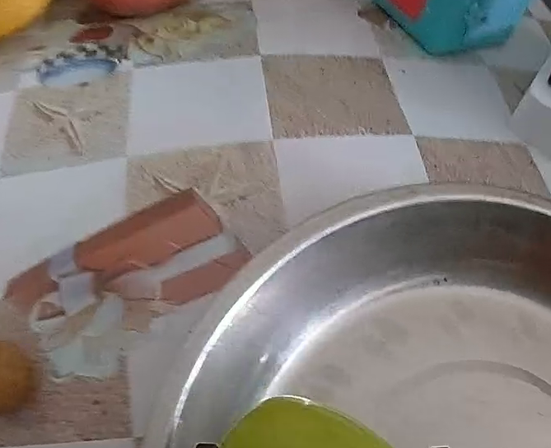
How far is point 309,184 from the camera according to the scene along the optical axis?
0.216 m

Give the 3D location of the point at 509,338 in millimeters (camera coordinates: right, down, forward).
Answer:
(93, 43, 182)

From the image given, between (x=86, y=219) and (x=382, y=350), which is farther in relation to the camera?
(x=86, y=219)

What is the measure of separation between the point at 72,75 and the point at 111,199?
91 millimetres

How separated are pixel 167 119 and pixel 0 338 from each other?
0.403ft

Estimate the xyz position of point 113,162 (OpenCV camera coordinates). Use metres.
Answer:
(-0.073, -0.030, 0.221)

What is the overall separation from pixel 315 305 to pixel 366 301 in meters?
0.022

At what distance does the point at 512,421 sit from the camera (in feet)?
0.544

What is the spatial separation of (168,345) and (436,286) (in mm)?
104

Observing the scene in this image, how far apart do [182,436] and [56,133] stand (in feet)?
0.538

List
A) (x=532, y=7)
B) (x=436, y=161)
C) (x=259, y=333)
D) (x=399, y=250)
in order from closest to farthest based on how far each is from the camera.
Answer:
(x=259, y=333) → (x=399, y=250) → (x=436, y=161) → (x=532, y=7)

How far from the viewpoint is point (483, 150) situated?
0.769 ft

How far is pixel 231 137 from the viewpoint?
228mm

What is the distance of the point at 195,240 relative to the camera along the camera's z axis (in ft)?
0.659

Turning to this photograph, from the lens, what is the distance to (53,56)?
26.1cm

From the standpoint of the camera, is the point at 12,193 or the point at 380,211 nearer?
the point at 380,211

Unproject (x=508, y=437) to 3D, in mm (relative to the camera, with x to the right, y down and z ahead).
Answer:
(88, 78, 163)

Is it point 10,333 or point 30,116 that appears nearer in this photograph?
point 10,333

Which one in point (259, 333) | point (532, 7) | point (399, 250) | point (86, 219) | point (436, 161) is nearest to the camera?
point (259, 333)

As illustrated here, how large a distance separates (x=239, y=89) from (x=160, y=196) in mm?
71

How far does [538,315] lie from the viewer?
0.608 ft

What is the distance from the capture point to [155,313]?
0.185 meters

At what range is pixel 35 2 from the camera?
0.852 ft
